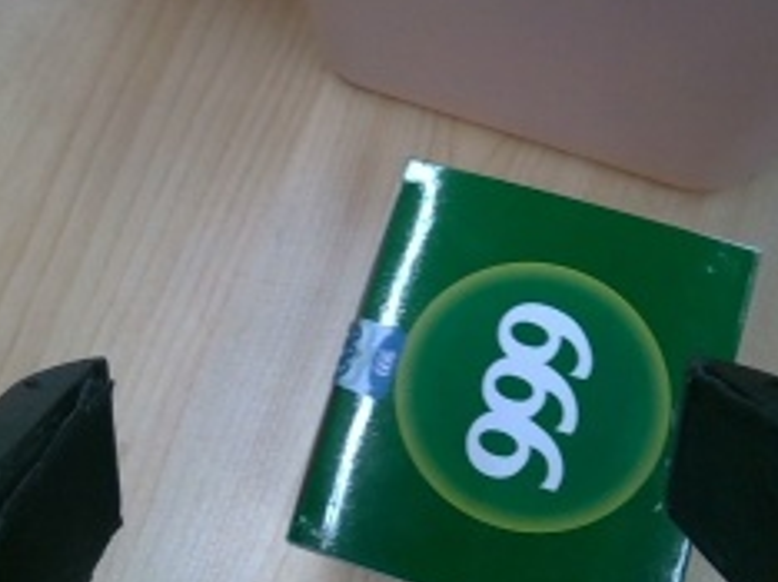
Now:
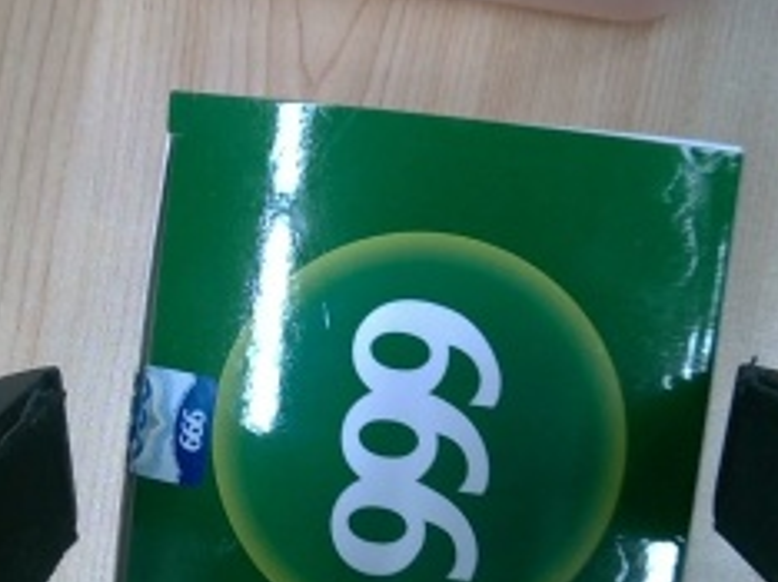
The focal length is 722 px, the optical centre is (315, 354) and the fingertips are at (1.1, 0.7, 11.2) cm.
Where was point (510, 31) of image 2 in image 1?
[602, 182]
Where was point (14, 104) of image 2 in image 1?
[233, 170]
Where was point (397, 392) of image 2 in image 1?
[524, 360]
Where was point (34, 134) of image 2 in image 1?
[242, 193]
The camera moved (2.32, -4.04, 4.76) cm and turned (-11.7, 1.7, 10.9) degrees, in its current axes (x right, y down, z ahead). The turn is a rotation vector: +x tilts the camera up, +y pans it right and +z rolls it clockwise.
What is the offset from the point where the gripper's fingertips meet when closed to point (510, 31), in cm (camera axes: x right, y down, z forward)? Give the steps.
In image 1: (602, 182)
Lens distortion: small
Corrected for the turn = (602, 182) rotated by (11.7, -1.7, -10.9) degrees = (545, -35)
Parallax in y = -35 - 31 = -66 px
Pixels from centre = -35 - 354 = -389 px
Depth = (focal length × move down - pixels from centre × move ahead) / parallax = (722 × (-4.04) - (-389) × 4.76) / (-66) = (-2916.88 - (-1851.64)) / (-66) = -1065.24 / (-66) = 16.1 cm
Right of the camera = (x - centre x) × depth / focal length = (510 - 315) × 16.1 / 722 = 4.3 cm
Down from the camera = (y - centre y) × depth / focal length = (31 - 354) × 16.1 / 722 = -7.2 cm
Offset = (right, down, depth) - fingertips = (4.3, -7.2, 16.1) - (1.1, 0.7, 11.2) = (3.2, -7.9, 4.9) cm
If I closed now, would that point be between the fingertips? no
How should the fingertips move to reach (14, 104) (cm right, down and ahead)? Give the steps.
In image 1: (233, 170)
Lens distortion: small
Corrected for the turn = (233, 170) rotated by (11.7, -1.7, -10.9) degrees = (153, 25)
Parallax in x = 153 - 14 = 139 px
Pixels from centre = 153 - 315 = -162 px
Depth = (focal length × move right - pixels from centre × move ahead) / parallax = (722 × 2.32 - (-162) × 4.76) / 139 = (1675.04 - (-771.12)) / 139 = 2446.16 / 139 = 17.6 cm
Right of the camera = (x - centre x) × depth / focal length = (14 - 315) × 17.6 / 722 = -7.3 cm
Down from the camera = (y - centre y) × depth / focal length = (104 - 354) × 17.6 / 722 = -6.1 cm
Offset = (right, down, depth) - fingertips = (-7.3, -6.1, 17.6) - (1.1, 0.7, 11.2) = (-8.4, -6.8, 6.4) cm
If I closed now, would that point be between the fingertips? no
